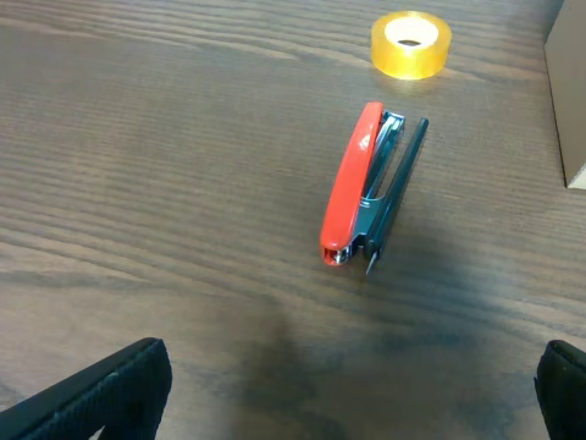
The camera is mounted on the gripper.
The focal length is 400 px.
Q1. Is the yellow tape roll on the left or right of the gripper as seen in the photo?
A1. right

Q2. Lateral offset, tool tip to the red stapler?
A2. right 0.5cm

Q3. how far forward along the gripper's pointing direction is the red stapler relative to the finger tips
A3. roughly 10.9cm

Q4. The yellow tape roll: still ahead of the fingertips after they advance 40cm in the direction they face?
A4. no

